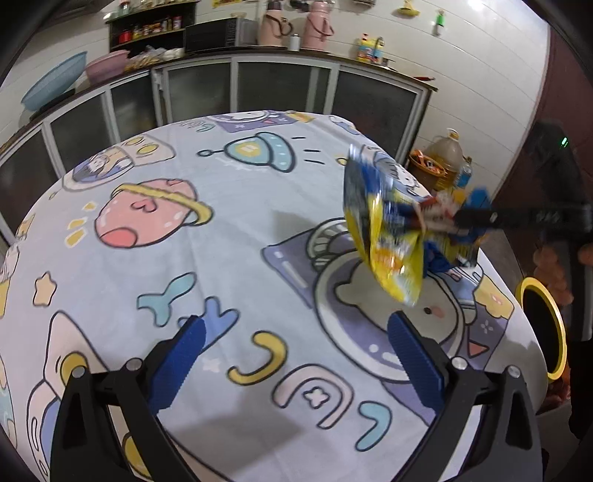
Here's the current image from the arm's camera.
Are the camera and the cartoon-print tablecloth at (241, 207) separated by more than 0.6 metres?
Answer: no
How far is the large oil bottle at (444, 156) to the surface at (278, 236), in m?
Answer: 1.728
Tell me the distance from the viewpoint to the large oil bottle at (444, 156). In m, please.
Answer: 1.336
